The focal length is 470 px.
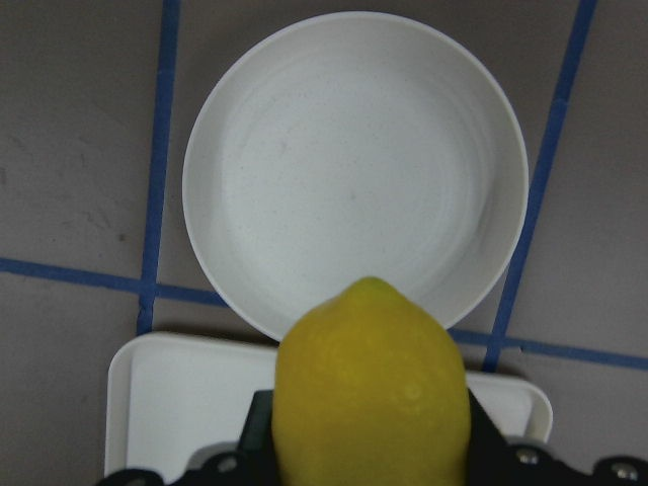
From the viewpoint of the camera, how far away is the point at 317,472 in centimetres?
11.9

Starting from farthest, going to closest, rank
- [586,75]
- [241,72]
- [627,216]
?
[627,216]
[586,75]
[241,72]

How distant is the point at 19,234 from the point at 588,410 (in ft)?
1.330

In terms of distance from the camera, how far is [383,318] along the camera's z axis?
0.441 ft

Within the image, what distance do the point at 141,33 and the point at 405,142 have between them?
0.165m

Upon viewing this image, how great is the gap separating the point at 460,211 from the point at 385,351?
185 mm

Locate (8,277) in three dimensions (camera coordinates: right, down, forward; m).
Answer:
(-0.206, 0.023, 0.304)

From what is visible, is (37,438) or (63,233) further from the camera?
(37,438)

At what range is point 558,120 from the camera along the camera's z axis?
0.285 meters

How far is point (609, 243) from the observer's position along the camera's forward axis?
30.6cm

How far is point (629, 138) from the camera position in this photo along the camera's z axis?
0.947 ft

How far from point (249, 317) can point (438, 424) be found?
0.181 m

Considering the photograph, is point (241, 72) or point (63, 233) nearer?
point (241, 72)

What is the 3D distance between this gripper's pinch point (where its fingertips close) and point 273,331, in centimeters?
13.8

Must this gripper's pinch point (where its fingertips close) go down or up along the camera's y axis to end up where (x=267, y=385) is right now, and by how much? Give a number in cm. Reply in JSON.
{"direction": "down", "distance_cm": 4.1}

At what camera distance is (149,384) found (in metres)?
0.322

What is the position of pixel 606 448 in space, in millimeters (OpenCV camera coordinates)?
(208, 152, 346)

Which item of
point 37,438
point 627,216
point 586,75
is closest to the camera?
point 586,75

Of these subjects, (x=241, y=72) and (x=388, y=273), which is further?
(x=388, y=273)

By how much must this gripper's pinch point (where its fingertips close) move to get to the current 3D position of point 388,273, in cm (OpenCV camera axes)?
(2.9, -3.8, 14.6)

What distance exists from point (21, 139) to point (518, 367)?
354 millimetres

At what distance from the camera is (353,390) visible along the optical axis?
12.1 cm

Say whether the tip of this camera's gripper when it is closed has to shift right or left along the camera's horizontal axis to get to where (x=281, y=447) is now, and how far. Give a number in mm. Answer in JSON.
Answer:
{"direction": "left", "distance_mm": 23}

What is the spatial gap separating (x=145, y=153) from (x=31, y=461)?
244mm

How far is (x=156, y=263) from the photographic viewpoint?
304 millimetres

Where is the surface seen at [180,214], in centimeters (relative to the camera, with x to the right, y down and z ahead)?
(-9.1, -1.8, 29.6)

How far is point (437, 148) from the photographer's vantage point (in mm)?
284
